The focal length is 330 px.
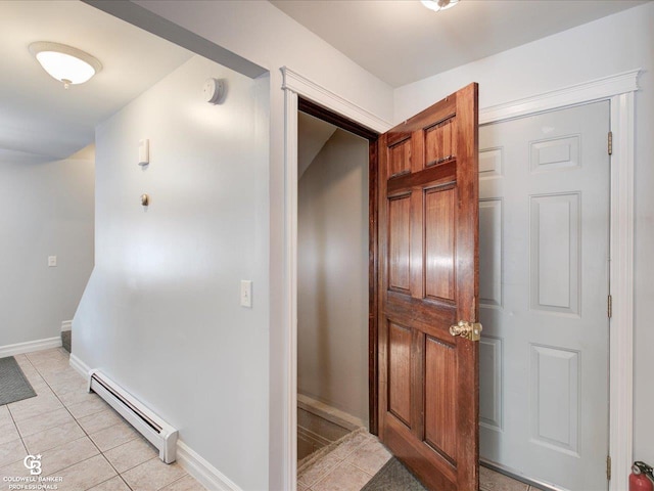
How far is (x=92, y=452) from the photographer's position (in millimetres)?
2033

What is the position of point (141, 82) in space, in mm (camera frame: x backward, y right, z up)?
(-2193, -1244, 1093)

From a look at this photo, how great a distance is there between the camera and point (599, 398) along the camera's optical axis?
158cm

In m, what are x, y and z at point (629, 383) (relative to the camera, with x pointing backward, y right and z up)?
(-1.48, 1.38, -0.62)

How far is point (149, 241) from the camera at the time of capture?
2.28m

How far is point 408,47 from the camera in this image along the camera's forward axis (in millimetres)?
1770

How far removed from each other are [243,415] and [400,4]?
201 cm

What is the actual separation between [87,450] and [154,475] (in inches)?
22.9

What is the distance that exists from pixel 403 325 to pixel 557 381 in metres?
0.82

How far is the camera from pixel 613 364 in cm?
153

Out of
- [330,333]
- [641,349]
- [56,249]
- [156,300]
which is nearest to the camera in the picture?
[641,349]

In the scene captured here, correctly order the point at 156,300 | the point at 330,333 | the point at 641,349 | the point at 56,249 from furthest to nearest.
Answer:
the point at 56,249 > the point at 330,333 > the point at 156,300 > the point at 641,349

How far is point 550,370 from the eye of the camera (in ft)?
5.64

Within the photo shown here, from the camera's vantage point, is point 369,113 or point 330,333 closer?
point 369,113

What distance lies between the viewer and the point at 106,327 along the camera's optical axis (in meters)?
2.84

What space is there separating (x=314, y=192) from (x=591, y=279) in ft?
6.48

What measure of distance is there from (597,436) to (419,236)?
128 centimetres

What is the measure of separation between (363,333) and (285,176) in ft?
4.84

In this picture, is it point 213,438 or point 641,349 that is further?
point 213,438

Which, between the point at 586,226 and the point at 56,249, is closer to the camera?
the point at 586,226

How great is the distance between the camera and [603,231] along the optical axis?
1.57 metres

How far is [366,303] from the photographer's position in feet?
8.04

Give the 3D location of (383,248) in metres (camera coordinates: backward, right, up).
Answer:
(-2.10, 0.36, -0.02)
